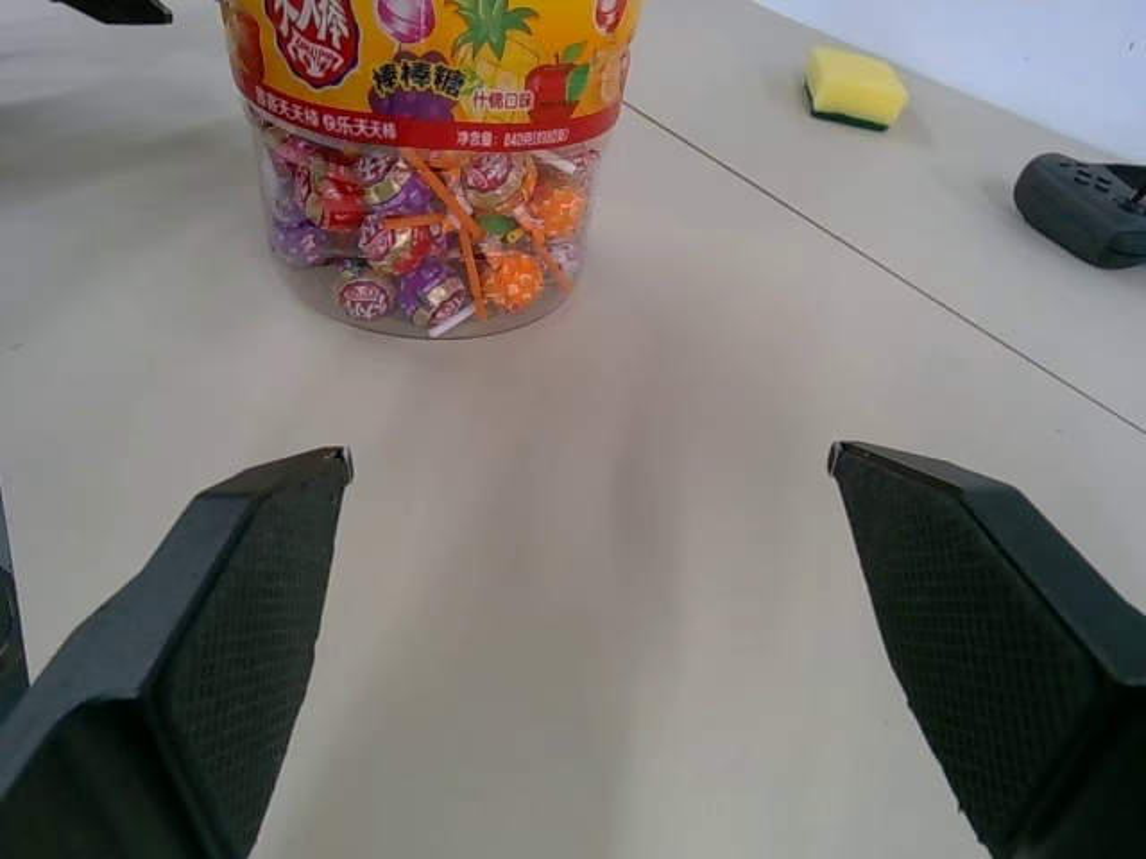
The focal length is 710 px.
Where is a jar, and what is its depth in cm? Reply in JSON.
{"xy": [432, 161], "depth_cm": 21.4}
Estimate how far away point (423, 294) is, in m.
0.240
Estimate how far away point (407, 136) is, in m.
0.206
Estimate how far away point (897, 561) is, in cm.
8.5
